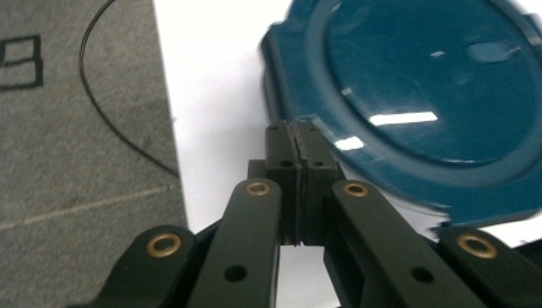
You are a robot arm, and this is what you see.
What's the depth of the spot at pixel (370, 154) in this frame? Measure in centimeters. Depth: 11.9 cm.
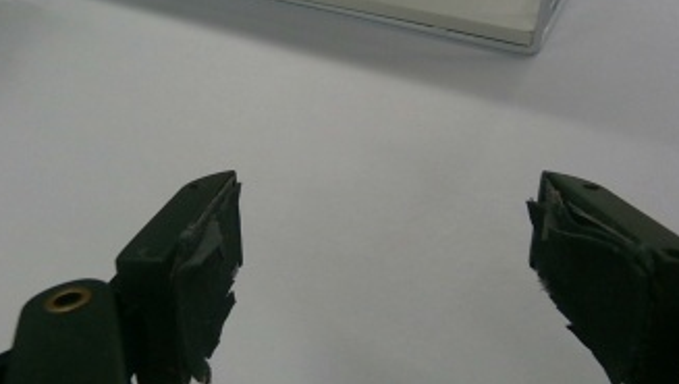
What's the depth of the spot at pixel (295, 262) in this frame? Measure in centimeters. Depth: 20.5 cm.
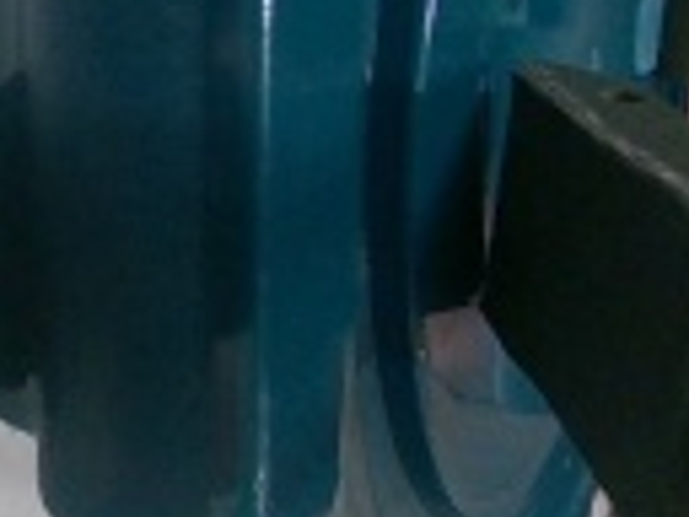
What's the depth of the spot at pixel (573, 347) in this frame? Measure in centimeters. Depth: 10.4 cm.
